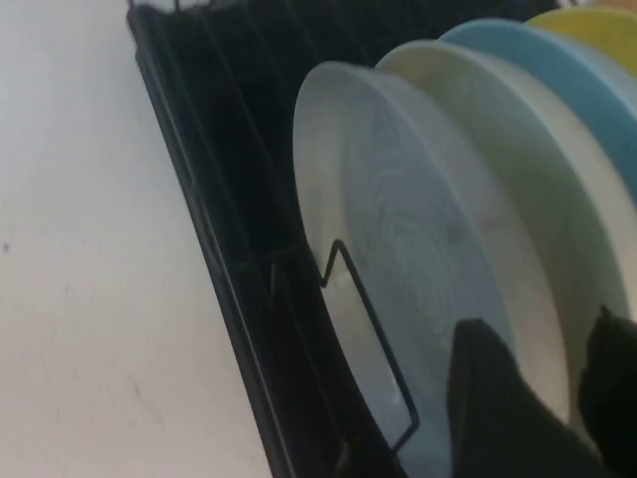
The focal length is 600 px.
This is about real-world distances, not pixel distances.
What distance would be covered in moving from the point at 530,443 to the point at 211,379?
11.03 inches

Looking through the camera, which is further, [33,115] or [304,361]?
[33,115]

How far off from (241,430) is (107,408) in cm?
7.2

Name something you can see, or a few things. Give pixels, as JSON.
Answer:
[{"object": "cream plate", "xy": [517, 180]}]

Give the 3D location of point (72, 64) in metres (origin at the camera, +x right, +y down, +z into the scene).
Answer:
(-0.169, -0.129, 0.429)

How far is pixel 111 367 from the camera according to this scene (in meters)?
0.334

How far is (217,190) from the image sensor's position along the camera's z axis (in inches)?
13.99

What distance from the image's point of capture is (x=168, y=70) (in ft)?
1.281

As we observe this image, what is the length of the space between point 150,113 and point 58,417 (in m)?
0.205

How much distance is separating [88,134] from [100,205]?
56mm

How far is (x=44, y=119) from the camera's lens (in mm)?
407

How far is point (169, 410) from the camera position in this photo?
326 millimetres

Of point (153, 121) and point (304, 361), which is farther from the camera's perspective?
point (153, 121)

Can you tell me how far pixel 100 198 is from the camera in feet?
1.249

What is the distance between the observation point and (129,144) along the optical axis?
0.400 meters

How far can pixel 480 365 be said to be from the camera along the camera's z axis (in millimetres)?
93

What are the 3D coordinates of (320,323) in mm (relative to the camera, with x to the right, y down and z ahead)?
(6, 42, 325)
